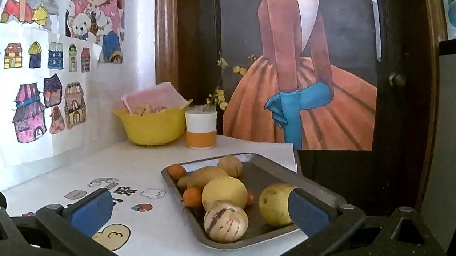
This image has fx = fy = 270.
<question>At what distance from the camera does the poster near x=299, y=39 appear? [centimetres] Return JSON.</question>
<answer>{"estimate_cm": 91.2}</answer>
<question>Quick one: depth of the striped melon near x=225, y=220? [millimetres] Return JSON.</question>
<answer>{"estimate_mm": 268}</answer>
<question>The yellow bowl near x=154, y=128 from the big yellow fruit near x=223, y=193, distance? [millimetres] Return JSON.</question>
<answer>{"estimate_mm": 397}</answer>
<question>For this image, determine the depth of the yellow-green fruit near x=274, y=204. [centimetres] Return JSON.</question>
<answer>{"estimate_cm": 28.7}</answer>
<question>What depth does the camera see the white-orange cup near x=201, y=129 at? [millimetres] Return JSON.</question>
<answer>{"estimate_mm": 686}</answer>
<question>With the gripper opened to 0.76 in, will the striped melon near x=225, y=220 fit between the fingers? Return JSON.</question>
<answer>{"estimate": false}</answer>
